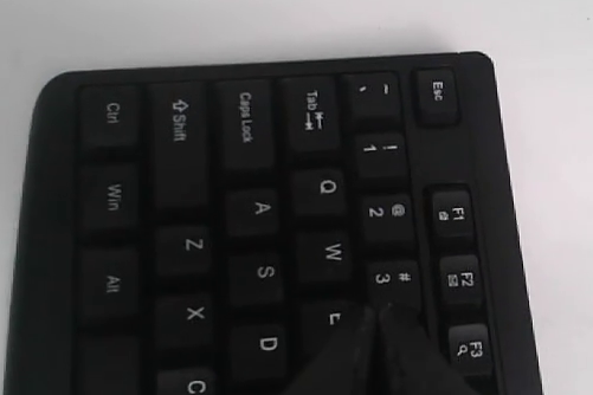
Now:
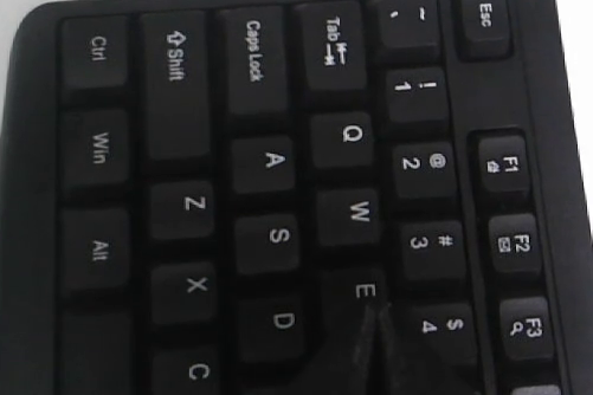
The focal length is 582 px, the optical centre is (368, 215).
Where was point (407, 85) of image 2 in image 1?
[373, 147]
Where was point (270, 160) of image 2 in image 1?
[258, 208]
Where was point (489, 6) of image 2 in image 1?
[440, 84]
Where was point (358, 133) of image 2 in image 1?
[332, 186]
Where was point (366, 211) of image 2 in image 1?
[338, 251]
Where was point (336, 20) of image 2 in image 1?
[315, 93]
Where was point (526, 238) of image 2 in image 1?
[470, 275]
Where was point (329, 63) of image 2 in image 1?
[309, 128]
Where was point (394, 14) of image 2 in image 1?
[363, 89]
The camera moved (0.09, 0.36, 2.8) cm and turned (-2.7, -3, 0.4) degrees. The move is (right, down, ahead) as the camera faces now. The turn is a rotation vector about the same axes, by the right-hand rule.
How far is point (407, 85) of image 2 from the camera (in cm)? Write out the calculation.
Match in image 1: (373, 147)
Lens distortion: small
Without the rotation = (373, 147) rotated by (2.7, 3, -0.4) degrees = (403, 119)
Shift in y = 119 - 85 = 34 px
Pixels from centre = 119 - 215 = -96 px
Depth = (focal length × move down - pixels from centre × move ahead) / shift = (582 × 0.36 - (-96) × 2.8) / 34 = (209.52 - (-268.8)) / 34 = 478.32 / 34 = 14.1 cm
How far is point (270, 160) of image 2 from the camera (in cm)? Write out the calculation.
Match in image 1: (258, 208)
Lens distortion: small
Without the rotation = (258, 208) rotated by (2.7, 3, -0.4) degrees = (289, 181)
Shift in y = 181 - 160 = 21 px
Pixels from centre = 181 - 215 = -34 px
Depth = (focal length × move down - pixels from centre × move ahead) / shift = (582 × 0.36 - (-34) × 2.8) / 21 = (209.52 - (-95.2)) / 21 = 304.72 / 21 = 14.5 cm
